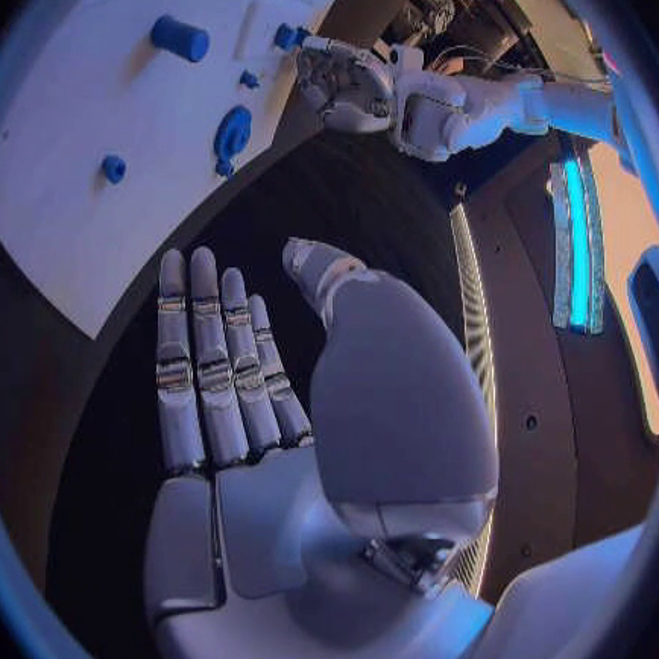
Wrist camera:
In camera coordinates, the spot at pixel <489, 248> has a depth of 1.88 m.
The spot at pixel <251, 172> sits 0.37 m from the camera.
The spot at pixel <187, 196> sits 0.19 m from the camera.
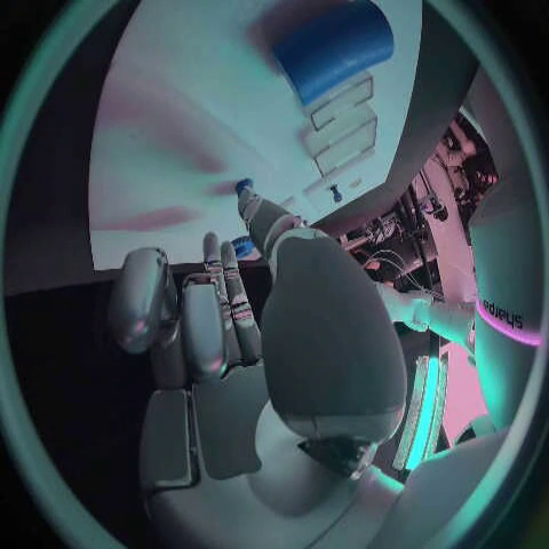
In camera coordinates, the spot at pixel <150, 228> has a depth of 0.13 m.
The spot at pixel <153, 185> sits 0.10 m from the camera.
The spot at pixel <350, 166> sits 0.17 m from the camera.
